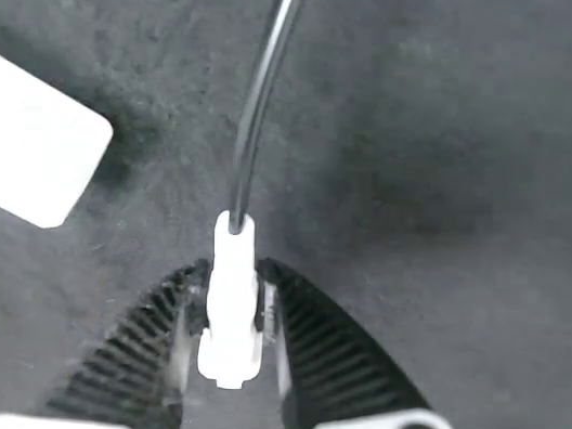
### depth of the spot at (8, 180)
Answer in cm.
11.6

### how far away is the spot at (56, 312) from the camera in this shot
Answer in cm.
17.6

### closer one? the spot at (377, 382) / the spot at (523, 130)
spot at (377, 382)

### What's the depth to the spot at (68, 46)? Answer in cm.
11.0

### Depth estimate for the spot at (485, 427), please. Answer in cm.
19.4

### Range to the spot at (140, 294)? Answer in cm.
16.5

### What distance is there between the spot at (485, 427) and the spot at (377, 382)? Answer in cm.
13.1

